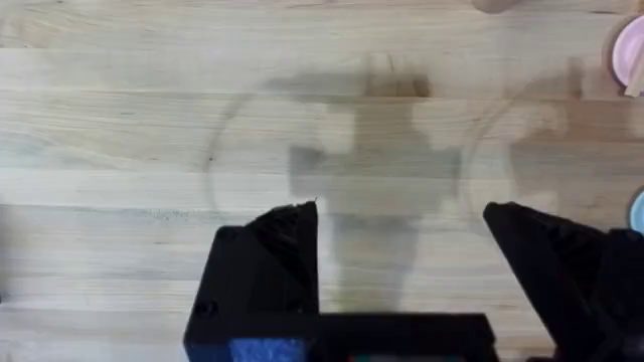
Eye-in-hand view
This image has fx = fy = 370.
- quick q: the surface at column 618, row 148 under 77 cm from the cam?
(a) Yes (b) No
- a
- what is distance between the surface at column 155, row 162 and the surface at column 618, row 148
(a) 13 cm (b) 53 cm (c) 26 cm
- b
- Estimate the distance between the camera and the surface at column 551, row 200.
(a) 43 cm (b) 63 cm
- a
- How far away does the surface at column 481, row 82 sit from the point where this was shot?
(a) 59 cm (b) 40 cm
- b
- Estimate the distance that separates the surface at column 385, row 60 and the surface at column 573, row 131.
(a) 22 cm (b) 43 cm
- a
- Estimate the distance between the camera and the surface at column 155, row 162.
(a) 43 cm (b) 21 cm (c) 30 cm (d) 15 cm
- a
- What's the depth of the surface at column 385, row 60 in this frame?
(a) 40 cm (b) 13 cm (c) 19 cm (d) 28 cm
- a
